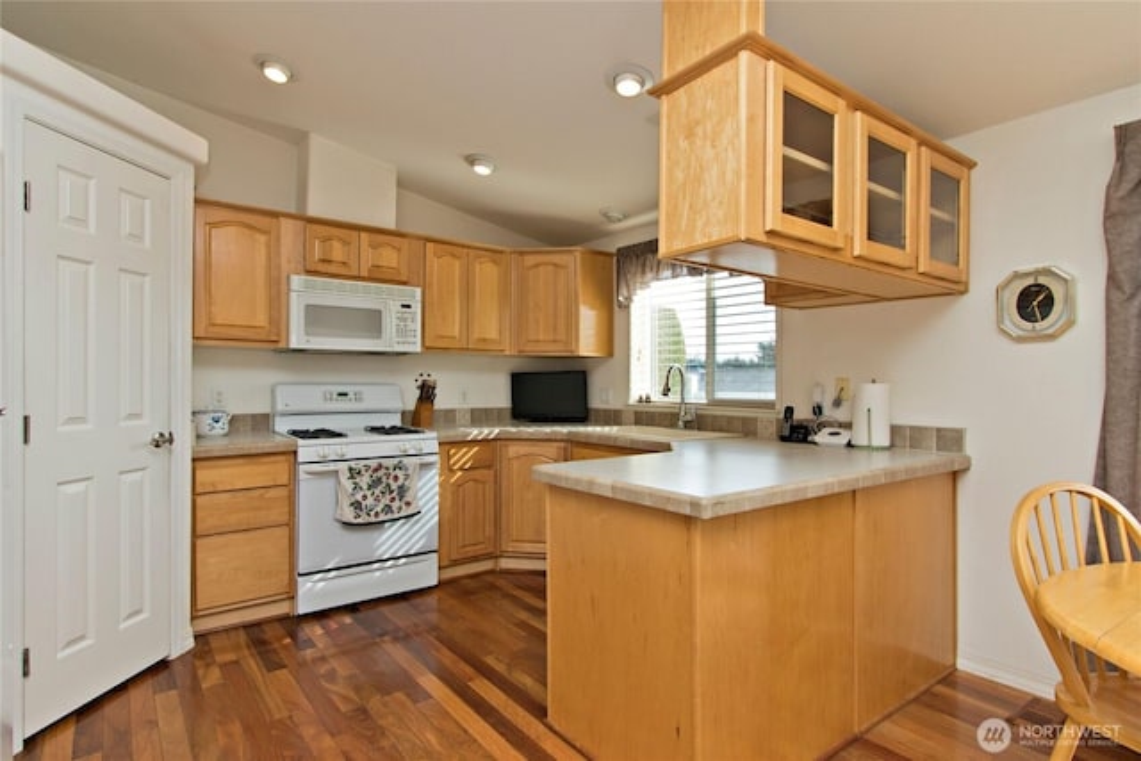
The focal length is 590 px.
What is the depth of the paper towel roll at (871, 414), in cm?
254.9
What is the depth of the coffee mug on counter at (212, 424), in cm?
309.0
